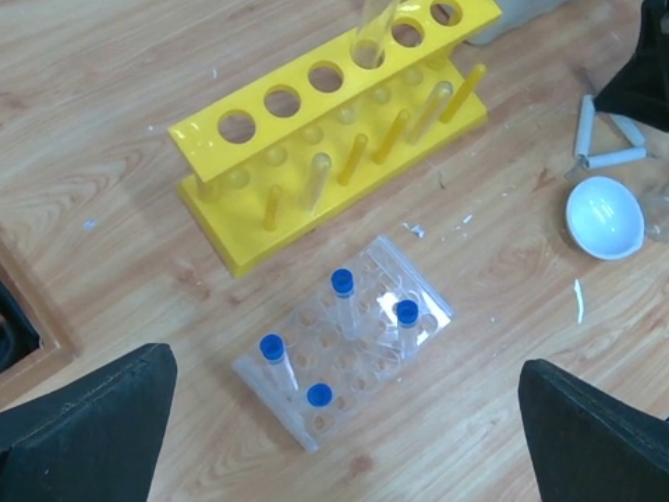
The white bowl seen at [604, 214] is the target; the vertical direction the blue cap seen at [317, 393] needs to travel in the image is up.
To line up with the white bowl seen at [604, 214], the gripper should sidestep right.
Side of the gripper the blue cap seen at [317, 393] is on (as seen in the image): left
